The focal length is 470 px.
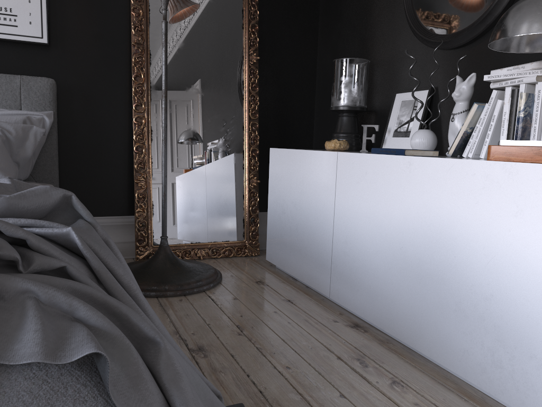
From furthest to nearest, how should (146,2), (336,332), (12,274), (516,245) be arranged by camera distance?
(146,2)
(336,332)
(516,245)
(12,274)

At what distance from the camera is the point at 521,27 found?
1.51m

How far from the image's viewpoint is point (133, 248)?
3.62 meters

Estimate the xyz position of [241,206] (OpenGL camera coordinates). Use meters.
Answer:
(-0.24, 0.05, -3.79)

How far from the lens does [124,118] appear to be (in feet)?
11.5

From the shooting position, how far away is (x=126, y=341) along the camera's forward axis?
1.06 meters

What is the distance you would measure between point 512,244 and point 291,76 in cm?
278

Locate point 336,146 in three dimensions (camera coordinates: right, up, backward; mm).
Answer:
(426, 432, -3055)

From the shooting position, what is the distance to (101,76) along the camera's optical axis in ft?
11.1

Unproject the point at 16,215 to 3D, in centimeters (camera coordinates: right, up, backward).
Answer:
(-69, -1, -127)

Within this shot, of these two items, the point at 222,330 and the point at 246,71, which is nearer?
the point at 222,330

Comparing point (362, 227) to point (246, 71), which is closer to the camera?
point (362, 227)

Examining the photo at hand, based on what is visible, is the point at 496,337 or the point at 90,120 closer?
the point at 496,337

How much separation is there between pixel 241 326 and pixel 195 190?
1.53 m

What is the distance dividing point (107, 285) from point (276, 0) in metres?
3.29

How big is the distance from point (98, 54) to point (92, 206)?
110 centimetres

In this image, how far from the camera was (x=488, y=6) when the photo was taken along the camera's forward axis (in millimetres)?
2410

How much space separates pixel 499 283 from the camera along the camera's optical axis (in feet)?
5.44

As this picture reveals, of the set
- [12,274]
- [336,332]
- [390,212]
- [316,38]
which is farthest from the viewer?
[316,38]

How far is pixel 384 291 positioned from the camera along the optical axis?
7.39 feet

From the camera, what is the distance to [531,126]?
189 centimetres

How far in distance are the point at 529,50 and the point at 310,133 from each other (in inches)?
97.0

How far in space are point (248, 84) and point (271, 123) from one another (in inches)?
16.3
